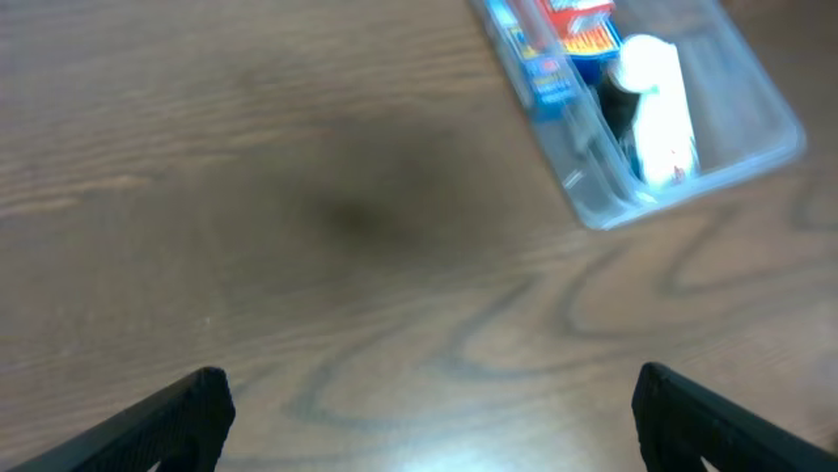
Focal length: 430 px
gripper-frame vertical shift to the container seen at (x=746, y=125)	Up: 8 mm
the container seen at (x=746, y=125) side relative to gripper (left/right)	Right
